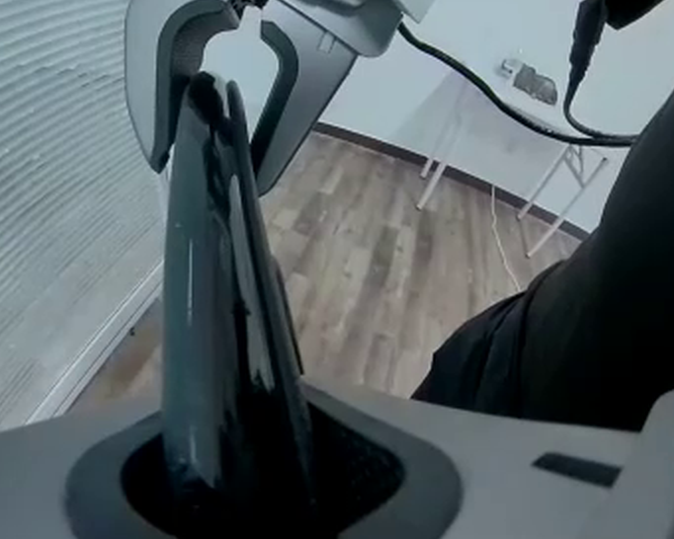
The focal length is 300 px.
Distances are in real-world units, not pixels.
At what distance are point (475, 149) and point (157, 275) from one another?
197.8 cm

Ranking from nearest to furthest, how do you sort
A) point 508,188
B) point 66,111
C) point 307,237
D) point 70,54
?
point 70,54 → point 66,111 → point 307,237 → point 508,188

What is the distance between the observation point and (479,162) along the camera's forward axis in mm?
1914

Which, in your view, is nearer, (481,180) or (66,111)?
(66,111)

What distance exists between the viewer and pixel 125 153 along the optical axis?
0.61 meters

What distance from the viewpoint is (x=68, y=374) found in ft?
2.32

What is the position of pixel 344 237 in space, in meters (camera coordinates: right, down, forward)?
(0.041, -0.153, 1.473)

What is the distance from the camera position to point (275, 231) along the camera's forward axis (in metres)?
1.38

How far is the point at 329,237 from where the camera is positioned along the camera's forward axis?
144.4 centimetres

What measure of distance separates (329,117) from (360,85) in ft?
1.05

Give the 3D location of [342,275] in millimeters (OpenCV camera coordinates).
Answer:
(27, 26, 1333)

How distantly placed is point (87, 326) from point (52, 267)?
12.17 inches

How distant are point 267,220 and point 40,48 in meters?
1.16

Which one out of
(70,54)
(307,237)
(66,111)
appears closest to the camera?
(70,54)

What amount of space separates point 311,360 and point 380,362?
0.27m

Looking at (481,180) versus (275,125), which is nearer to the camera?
(275,125)

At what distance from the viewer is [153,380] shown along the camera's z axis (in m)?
0.87

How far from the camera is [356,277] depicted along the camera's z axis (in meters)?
1.35

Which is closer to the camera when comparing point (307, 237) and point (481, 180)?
point (307, 237)

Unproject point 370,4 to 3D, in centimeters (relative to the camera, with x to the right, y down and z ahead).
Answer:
(2.2, -11.1, 10.2)

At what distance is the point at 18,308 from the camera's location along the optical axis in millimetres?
452

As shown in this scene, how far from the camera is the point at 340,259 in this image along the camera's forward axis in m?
1.38

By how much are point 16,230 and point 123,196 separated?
0.33m
